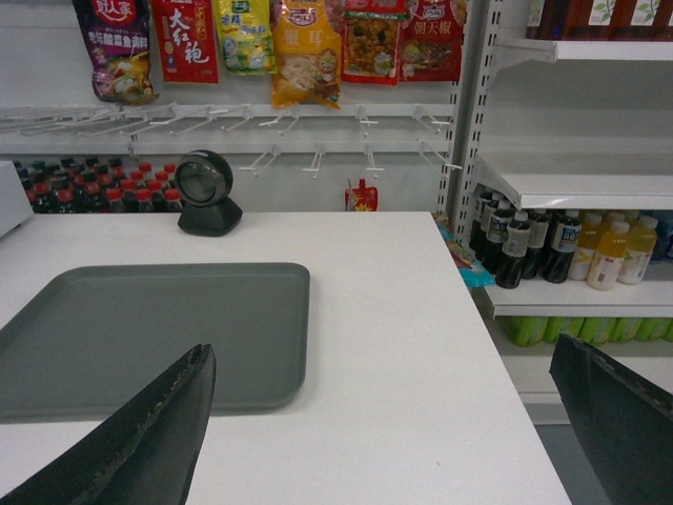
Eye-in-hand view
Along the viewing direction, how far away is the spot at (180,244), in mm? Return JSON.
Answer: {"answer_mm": 685}
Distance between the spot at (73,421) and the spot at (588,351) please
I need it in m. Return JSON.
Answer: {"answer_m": 0.444}
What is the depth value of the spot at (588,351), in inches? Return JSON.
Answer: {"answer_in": 3.7}
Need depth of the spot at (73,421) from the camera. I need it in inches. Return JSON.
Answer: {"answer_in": 15.3}
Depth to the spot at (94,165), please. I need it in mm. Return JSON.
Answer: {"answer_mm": 1128}
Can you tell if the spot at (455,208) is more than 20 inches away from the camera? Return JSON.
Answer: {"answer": true}
